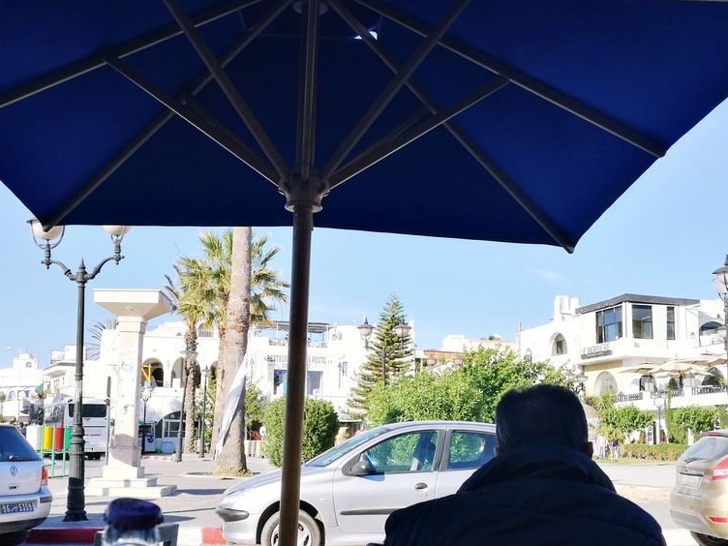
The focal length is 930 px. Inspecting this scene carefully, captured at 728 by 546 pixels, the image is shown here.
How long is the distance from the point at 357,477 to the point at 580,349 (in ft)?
204

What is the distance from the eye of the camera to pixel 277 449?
20.9 metres

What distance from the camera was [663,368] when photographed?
47.3 m

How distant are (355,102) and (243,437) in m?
22.6

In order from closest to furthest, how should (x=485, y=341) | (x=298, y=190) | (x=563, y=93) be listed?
(x=298, y=190)
(x=563, y=93)
(x=485, y=341)

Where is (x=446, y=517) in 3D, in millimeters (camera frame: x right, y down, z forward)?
(190, 560, 2110)

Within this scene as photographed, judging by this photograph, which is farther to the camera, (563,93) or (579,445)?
(563,93)

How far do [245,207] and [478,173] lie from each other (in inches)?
48.8

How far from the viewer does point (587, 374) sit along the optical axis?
223ft

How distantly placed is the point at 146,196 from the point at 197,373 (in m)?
45.7

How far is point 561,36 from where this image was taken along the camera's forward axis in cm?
346

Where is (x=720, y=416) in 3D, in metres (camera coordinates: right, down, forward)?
(17.45, 7.05, 45.60)

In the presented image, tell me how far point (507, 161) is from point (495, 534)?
269 centimetres

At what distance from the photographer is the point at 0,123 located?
13.4 feet

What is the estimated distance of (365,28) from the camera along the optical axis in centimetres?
347

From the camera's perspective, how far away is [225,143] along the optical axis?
3333 millimetres

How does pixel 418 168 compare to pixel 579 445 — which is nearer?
pixel 579 445

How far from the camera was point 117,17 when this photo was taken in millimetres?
3516

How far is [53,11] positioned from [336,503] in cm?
766

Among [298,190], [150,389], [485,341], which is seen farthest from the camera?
[485,341]

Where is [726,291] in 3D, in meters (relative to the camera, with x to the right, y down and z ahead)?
(8.62, 0.46, 22.31)

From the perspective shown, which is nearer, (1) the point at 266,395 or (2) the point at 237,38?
(2) the point at 237,38

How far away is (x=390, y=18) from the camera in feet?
11.4
